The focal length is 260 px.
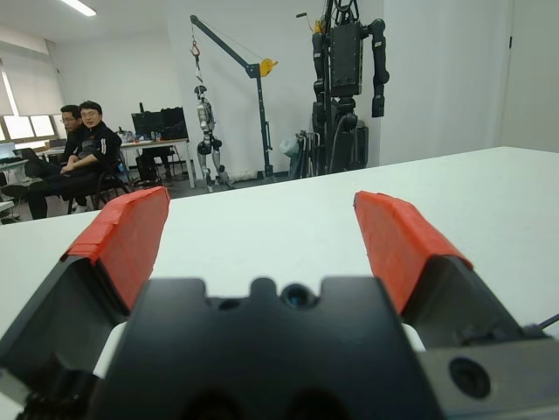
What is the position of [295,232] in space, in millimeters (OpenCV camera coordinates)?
(48, 18, 388)

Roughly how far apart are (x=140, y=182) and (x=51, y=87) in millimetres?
2388

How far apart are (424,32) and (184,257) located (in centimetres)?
244.5

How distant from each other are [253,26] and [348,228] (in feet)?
9.960

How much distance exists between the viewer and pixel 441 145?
7.116ft

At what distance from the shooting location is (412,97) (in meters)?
2.031

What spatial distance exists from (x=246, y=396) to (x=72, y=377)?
50mm

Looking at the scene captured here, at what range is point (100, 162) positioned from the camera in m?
2.397

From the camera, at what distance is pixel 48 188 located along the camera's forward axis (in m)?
2.198

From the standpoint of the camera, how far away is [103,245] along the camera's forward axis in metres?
0.083

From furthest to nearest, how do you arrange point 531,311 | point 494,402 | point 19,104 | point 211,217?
point 19,104, point 211,217, point 531,311, point 494,402

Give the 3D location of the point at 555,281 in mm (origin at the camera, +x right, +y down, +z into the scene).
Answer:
(268, 56, 231)

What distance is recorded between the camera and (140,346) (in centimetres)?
4.8

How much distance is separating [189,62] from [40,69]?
2949 millimetres

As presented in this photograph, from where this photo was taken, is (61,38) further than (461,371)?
Yes

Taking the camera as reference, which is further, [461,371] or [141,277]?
[141,277]

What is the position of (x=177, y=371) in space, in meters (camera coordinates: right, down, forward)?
(-0.014, 0.026, 0.044)

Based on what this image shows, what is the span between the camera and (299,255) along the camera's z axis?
32.4 cm

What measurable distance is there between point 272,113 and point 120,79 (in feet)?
8.789

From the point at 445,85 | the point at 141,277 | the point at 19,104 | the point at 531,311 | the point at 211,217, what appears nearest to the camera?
the point at 141,277

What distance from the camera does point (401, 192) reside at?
1.653 ft

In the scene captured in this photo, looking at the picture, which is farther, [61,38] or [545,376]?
[61,38]

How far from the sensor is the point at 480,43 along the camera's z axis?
6.168 feet
